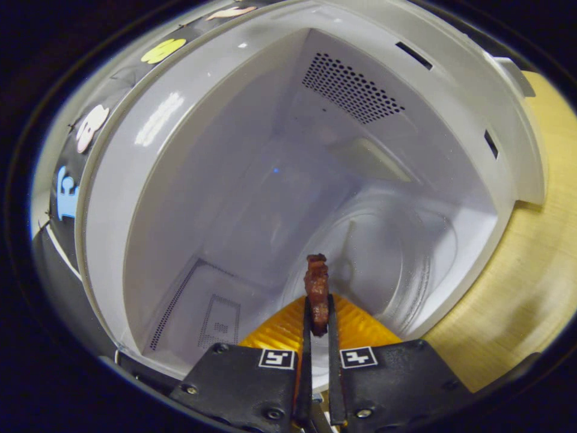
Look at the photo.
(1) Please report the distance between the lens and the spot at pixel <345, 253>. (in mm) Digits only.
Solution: 243
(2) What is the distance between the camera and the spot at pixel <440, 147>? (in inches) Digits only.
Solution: 3.2
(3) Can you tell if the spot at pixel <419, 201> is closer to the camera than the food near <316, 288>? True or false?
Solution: false
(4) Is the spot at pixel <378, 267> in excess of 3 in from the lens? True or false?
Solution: true
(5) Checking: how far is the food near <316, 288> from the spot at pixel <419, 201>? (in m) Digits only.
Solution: 0.146
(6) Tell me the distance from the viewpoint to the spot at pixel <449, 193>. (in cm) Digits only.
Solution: 11.5
